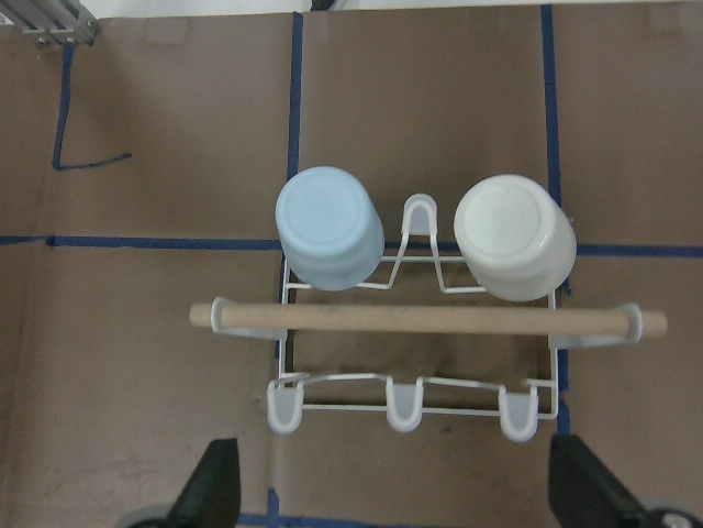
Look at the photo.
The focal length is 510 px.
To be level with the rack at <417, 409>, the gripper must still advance 11.6 centimetres.
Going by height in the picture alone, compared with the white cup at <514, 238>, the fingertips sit lower.
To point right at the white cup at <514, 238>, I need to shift 8.1 centimetres right and 5.7 centimetres up.
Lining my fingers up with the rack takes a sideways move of 2.3 centimetres right.
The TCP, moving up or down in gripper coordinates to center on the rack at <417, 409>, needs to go 3.5 centimetres down.
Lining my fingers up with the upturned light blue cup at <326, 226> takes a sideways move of 2.8 centimetres left.
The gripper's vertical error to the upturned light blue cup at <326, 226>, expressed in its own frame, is 6.4 centimetres up.
